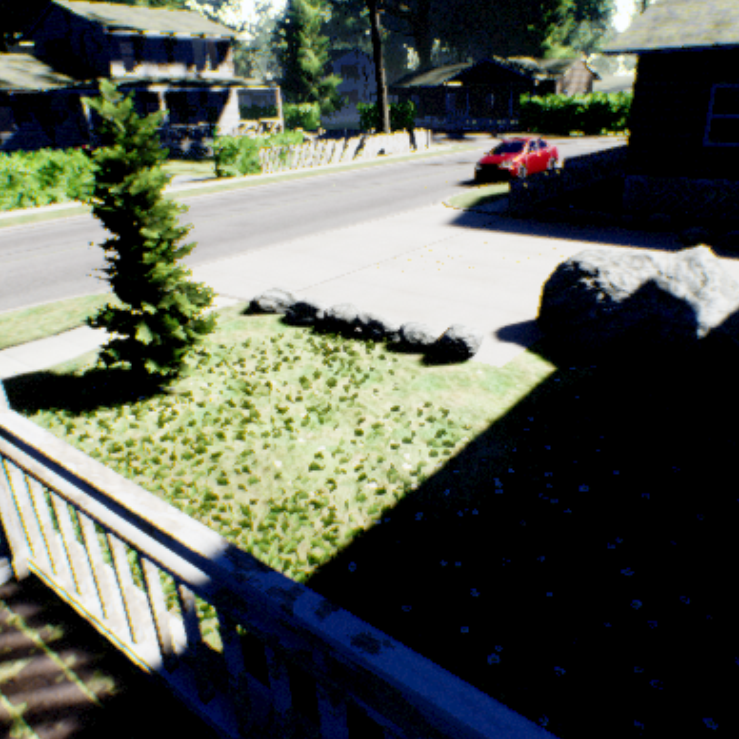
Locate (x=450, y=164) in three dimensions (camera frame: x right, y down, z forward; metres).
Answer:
(4.40, -11.06, 32.24)

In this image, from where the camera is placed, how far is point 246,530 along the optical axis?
218 inches

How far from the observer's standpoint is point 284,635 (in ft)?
6.83

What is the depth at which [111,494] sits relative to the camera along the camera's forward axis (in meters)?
2.51

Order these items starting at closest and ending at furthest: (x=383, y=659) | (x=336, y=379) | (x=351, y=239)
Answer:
(x=383, y=659) < (x=336, y=379) < (x=351, y=239)

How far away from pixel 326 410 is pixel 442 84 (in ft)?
208

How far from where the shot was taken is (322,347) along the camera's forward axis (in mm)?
9324

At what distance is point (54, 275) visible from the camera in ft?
45.8

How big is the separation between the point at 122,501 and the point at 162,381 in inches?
245

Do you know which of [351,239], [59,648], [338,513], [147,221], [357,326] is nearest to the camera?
[59,648]

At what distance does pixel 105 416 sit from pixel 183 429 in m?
1.21

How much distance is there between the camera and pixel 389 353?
9.03m

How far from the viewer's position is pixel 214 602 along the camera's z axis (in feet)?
7.43

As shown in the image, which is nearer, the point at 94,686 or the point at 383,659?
the point at 383,659

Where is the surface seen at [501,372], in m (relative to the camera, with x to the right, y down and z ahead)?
(1.82, 0.03, 8.25)

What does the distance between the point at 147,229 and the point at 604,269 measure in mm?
6286

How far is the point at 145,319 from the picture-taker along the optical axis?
7.75m

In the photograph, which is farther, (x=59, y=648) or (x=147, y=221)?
(x=147, y=221)

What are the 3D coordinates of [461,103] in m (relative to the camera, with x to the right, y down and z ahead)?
(10.58, -30.26, 67.70)

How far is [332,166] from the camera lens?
32505 millimetres

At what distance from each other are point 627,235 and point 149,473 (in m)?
13.5

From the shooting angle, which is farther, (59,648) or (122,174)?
(122,174)

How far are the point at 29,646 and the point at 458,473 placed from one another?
3.93 m
